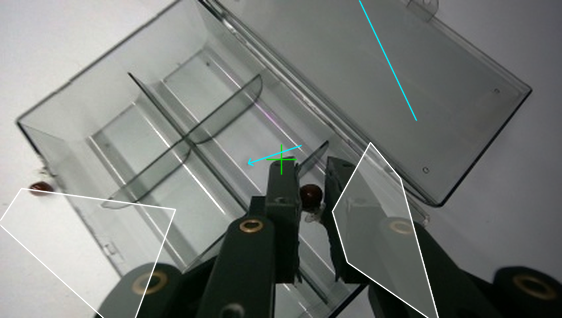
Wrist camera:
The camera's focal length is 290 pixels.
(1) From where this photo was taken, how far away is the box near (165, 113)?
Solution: roughly 19.3 centimeters
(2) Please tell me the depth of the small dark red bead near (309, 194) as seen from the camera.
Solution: roughly 8.8 centimeters
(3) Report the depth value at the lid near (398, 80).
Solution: roughly 19.2 centimeters
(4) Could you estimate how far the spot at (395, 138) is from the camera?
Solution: roughly 18.2 centimeters
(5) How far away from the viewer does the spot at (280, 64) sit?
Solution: roughly 15.7 centimeters
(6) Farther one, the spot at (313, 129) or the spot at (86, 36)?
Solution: the spot at (86, 36)
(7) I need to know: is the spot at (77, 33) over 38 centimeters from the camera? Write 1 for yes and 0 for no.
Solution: 0
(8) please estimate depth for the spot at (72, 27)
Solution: roughly 22.5 centimeters
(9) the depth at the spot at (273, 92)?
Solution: roughly 19.6 centimeters
